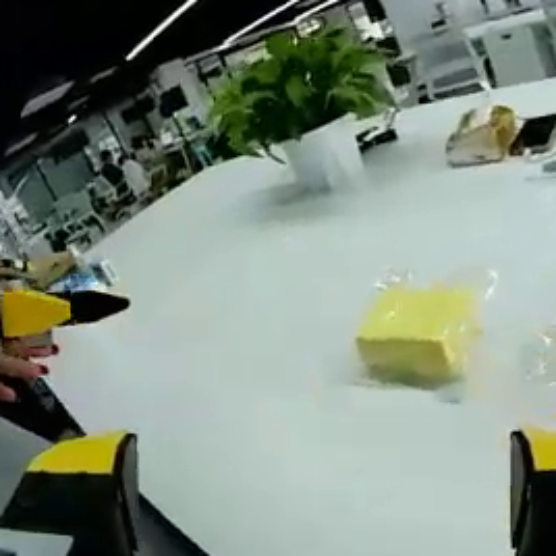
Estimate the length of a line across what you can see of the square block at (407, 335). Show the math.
Real size ≈ 9.9 cm
Edges: (357, 335), (476, 335)
Size in pixels = 476 − 357 = 119 px
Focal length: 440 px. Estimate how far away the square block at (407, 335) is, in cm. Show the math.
Distance = focal length × real size / size in pixels = 440 × 9.9 / 119 = 36.6 cm
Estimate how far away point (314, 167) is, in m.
0.862
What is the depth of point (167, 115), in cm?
553.0
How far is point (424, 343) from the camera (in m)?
0.326
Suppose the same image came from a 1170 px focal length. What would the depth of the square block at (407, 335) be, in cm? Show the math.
Distance = focal length × real size / size in pixels = 1170 × 9.9 / 119 = 97.3 cm
